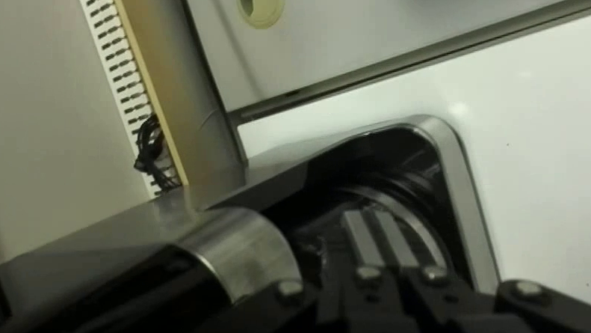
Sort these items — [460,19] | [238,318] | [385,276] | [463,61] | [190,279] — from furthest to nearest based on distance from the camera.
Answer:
[460,19] → [463,61] → [190,279] → [385,276] → [238,318]

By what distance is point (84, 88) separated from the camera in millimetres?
633

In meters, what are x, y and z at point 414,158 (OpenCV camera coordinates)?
(0.085, -0.006, 0.398)

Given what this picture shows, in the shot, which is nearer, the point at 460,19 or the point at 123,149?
the point at 460,19

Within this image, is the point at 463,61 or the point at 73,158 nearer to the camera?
the point at 463,61

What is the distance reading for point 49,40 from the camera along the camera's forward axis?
62.3cm

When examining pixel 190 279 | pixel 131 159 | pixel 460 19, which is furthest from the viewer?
pixel 131 159

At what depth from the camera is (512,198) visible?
1.332 feet

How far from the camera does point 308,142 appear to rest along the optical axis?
489mm

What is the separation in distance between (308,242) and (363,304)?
221mm

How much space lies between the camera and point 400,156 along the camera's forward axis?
40.4cm

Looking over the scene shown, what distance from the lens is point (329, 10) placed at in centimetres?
64.7

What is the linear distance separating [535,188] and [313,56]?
1.131 feet

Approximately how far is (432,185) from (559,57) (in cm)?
11.7

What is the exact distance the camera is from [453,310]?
0.378 feet

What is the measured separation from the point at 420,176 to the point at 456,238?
0.051 m

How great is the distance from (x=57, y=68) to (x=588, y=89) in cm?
52.6

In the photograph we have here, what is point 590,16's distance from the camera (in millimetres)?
366

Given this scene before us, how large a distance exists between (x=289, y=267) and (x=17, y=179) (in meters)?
0.409

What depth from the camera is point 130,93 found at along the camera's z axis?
631mm

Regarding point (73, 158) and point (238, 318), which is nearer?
point (238, 318)

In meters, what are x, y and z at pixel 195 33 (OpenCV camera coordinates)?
(-0.134, -0.177, 0.736)

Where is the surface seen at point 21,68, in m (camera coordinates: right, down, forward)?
(-0.296, -0.106, 0.584)
